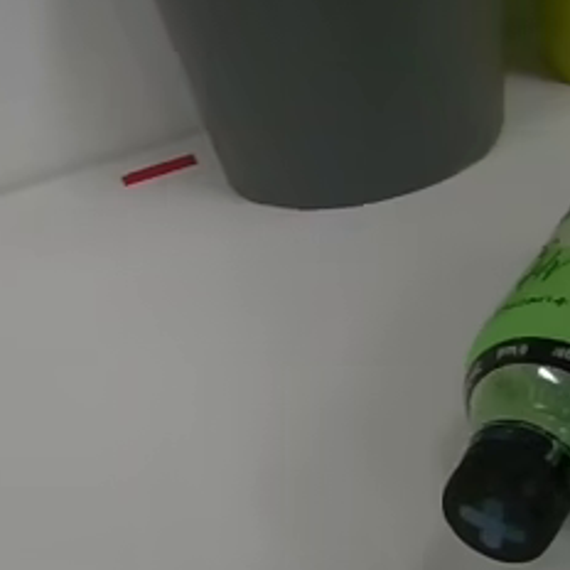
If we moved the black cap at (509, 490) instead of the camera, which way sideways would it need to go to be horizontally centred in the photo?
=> left
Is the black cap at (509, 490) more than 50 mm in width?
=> No
